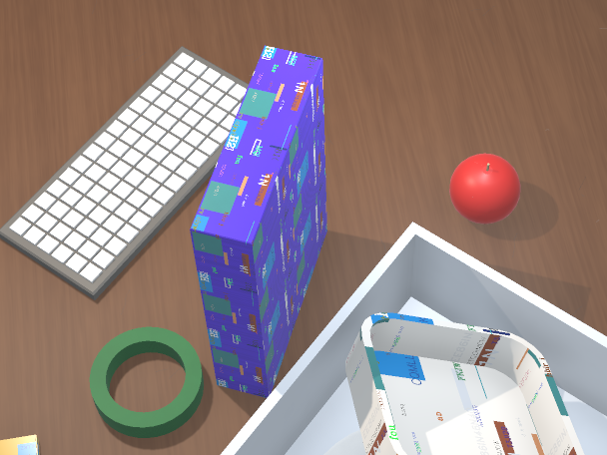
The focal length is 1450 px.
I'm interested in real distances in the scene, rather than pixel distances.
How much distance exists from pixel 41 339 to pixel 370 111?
432mm

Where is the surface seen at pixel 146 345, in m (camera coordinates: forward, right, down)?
(1.414, -0.153, 0.115)

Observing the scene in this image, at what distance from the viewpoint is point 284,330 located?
4.552ft

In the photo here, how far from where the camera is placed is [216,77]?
158.8cm

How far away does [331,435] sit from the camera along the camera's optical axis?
1.370 m

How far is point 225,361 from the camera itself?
135.5 cm

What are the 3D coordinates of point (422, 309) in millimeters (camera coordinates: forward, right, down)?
(1440, 119, 82)

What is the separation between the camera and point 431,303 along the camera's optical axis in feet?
4.696

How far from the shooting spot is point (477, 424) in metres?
1.279

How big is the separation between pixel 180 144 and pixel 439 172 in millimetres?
276

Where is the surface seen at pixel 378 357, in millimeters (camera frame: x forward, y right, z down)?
(1308, 68, 118)

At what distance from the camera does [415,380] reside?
1299mm

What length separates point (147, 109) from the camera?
1.571m

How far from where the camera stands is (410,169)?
1536 millimetres

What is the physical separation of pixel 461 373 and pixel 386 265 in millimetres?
121

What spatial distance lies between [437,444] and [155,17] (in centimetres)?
66.1
